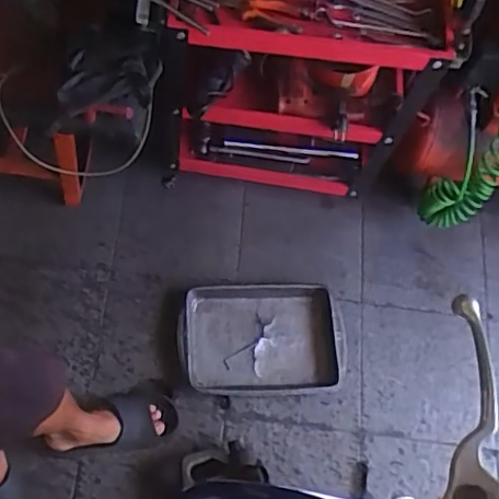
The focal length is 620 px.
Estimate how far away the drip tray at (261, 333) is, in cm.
138.5
